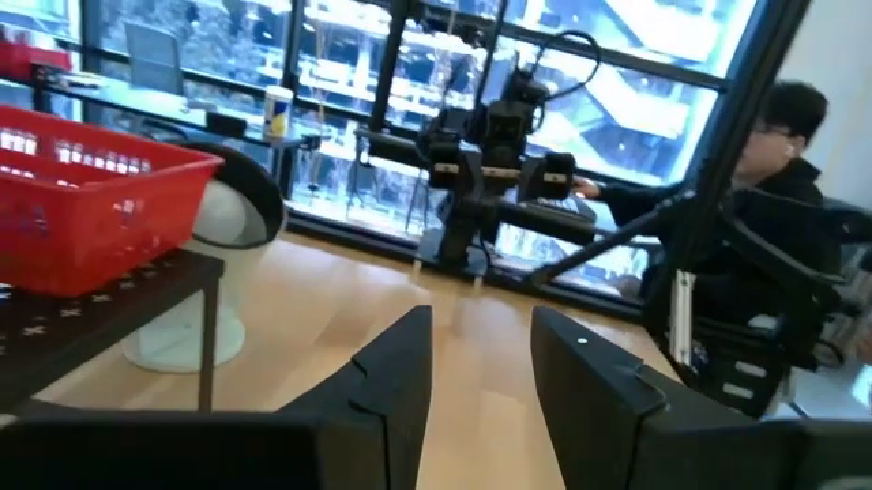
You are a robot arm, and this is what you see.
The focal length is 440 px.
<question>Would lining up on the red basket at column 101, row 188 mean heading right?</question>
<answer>No</answer>
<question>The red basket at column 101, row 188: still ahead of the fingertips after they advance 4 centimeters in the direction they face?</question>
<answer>Yes</answer>
